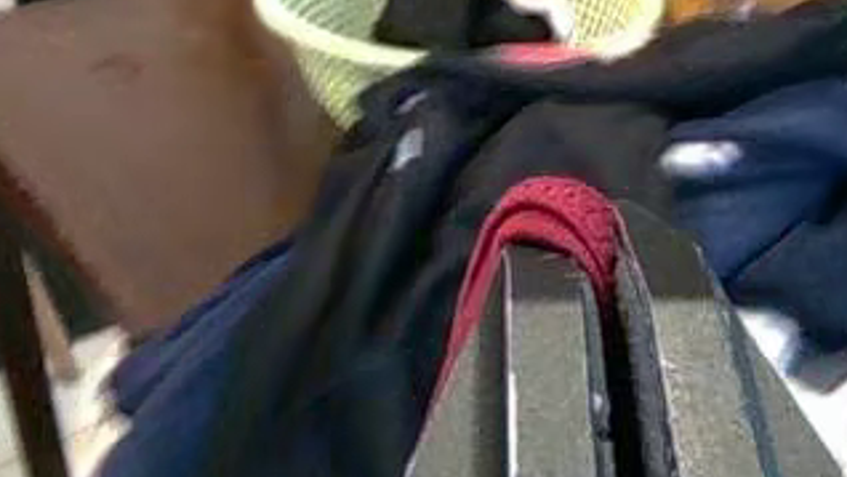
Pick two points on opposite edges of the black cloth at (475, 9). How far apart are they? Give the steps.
Actual size ~ 11.4 cm
Endpoints: (387, 1), (541, 16)
Size in pixels = sqrt((541 - 387)**2 + (16 - 1)**2) = 155 px
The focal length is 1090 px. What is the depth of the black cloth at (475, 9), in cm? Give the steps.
Distance = focal length * actual size / size in pixels = 1090 * 11.4 / 155 = 80.2 cm
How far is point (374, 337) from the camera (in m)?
0.33
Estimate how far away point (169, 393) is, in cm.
36.7
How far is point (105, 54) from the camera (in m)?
0.91
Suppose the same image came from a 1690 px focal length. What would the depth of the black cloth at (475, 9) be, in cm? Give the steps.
Distance = focal length * actual size / size in pixels = 1690 * 11.4 / 155 = 124.3 cm
